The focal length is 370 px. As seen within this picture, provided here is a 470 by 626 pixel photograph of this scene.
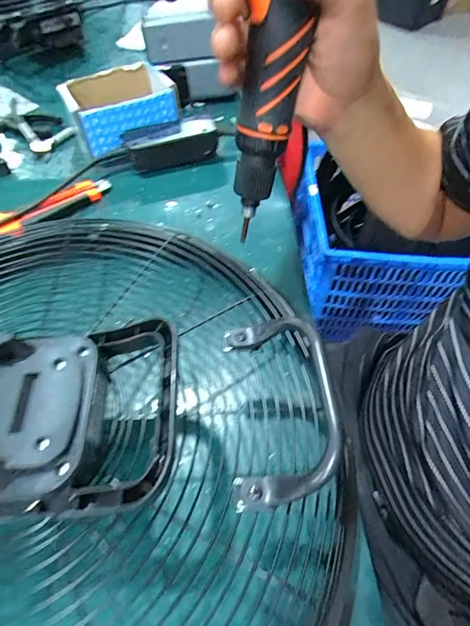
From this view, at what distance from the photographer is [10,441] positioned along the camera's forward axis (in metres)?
0.196

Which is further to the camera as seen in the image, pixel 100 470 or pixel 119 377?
pixel 119 377

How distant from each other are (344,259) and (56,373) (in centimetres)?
76.2

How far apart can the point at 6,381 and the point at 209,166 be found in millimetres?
379

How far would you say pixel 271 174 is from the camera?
0.947ft

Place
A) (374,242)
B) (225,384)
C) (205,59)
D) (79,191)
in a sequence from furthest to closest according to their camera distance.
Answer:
(374,242), (205,59), (79,191), (225,384)

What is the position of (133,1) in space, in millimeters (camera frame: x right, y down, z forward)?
(-221, -679, 805)

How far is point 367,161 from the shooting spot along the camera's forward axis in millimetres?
326

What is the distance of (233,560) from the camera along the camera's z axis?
260mm

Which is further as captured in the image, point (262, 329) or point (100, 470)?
point (262, 329)

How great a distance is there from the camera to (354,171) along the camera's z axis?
1.087ft

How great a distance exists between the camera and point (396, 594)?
330mm

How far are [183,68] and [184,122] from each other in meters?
0.144

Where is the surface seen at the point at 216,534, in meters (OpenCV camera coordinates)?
(-0.013, 0.163, 0.272)

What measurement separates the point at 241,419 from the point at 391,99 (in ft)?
0.929

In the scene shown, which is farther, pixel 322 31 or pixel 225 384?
pixel 225 384

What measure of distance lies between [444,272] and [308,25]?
79.4 centimetres

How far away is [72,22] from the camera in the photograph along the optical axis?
2.314 feet

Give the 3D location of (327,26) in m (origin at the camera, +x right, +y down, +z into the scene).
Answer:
(0.056, -0.174, 0.225)

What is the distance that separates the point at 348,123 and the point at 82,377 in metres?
0.268

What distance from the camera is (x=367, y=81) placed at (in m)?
0.253

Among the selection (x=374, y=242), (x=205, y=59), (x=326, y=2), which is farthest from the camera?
(x=374, y=242)

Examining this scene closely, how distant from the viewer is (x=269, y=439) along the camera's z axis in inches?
12.00
